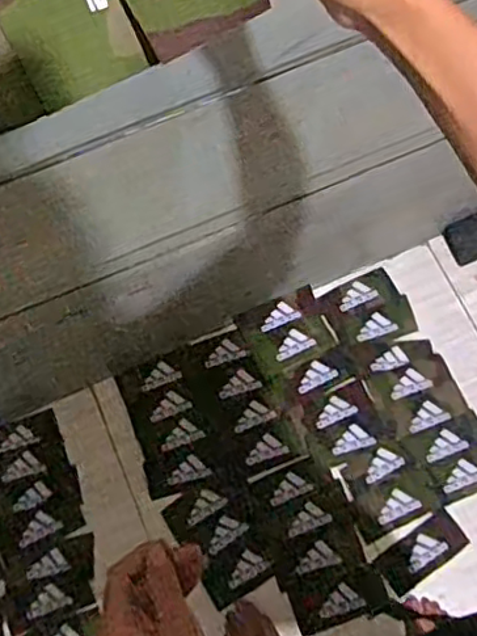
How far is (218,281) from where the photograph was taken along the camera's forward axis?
1.546 m

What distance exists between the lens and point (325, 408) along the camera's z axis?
5.082 ft

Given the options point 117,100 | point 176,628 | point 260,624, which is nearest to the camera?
point 176,628

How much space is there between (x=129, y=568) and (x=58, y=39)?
344mm

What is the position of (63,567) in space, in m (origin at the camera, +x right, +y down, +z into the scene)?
(-0.356, 0.505, 1.527)

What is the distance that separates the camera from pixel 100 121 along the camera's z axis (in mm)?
758

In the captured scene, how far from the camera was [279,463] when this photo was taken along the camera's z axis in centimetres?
153.0

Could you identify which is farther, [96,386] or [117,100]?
[96,386]

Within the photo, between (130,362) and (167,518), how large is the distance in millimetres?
324

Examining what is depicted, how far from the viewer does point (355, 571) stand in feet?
4.873

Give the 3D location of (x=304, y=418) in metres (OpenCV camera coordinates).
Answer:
(0.137, 0.208, 1.548)

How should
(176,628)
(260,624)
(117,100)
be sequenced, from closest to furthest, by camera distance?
(176,628) < (117,100) < (260,624)

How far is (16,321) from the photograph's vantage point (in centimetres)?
150.1

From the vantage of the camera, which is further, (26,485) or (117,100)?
(26,485)

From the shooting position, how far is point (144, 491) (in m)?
1.535

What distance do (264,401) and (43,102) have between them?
45.75 inches

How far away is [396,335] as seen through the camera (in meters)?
1.584

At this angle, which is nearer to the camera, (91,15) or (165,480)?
(91,15)

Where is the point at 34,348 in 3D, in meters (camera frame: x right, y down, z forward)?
(-0.419, 0.061, 1.516)

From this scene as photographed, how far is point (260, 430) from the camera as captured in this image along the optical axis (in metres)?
1.539

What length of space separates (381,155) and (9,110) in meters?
0.680

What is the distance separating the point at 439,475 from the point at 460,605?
245 millimetres

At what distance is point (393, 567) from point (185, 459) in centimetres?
46.1
